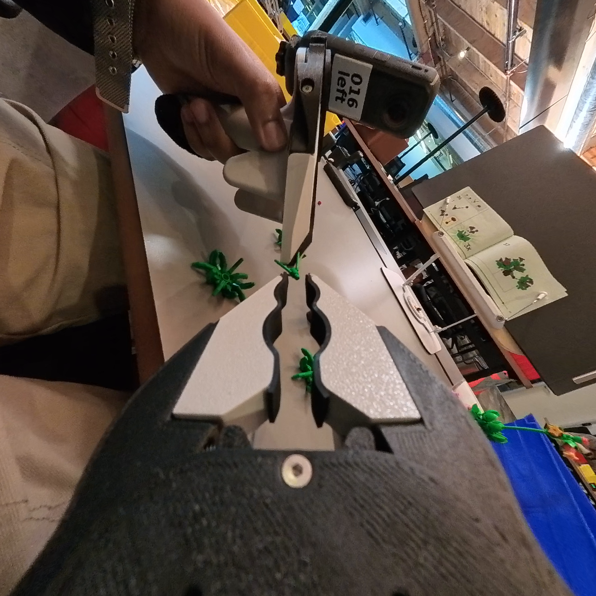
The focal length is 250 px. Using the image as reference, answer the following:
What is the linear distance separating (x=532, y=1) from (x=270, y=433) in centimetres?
626.1

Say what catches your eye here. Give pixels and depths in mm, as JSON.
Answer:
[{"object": "open instruction booklet", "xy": [496, 255], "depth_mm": 468}, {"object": "leafy green rosette", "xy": [224, 279], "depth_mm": 182}, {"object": "table", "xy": [180, 206], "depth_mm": 196}]

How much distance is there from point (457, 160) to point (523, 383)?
484.7 centimetres

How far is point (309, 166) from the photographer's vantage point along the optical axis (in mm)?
145

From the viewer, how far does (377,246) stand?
705 millimetres

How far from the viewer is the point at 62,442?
0.421ft

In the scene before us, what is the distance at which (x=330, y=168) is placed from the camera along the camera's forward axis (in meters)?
0.681

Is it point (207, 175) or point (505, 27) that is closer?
point (207, 175)

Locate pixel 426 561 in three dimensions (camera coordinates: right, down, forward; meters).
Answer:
(0.020, 0.042, 0.039)

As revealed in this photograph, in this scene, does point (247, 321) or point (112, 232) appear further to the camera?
point (112, 232)

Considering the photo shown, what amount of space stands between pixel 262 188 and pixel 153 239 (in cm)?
7.8

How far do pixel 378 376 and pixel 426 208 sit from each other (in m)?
0.573

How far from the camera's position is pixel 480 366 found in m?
2.049

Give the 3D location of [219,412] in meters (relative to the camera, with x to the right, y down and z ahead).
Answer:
(-0.020, 0.029, 0.064)

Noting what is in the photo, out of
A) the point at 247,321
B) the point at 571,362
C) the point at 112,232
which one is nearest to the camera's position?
the point at 247,321

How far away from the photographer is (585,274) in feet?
1.411

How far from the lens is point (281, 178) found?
6.13 inches

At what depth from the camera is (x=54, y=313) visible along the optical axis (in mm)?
200
